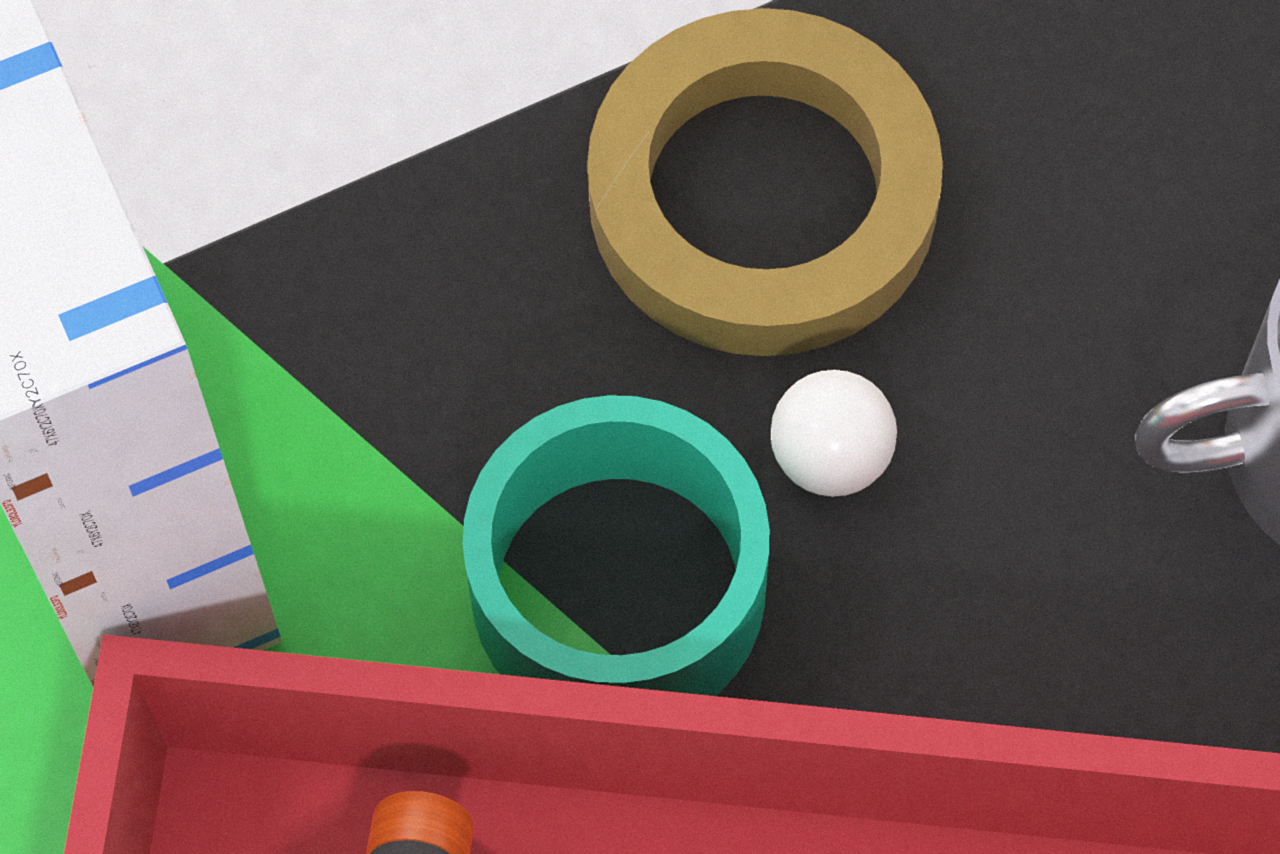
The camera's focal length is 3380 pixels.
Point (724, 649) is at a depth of 102.1 centimeters.
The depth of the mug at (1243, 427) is 105.5 centimeters.
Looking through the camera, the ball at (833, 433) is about 104.8 centimeters away.
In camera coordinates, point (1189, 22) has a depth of 114.7 centimeters.
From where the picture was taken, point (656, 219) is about 109.3 centimeters away.
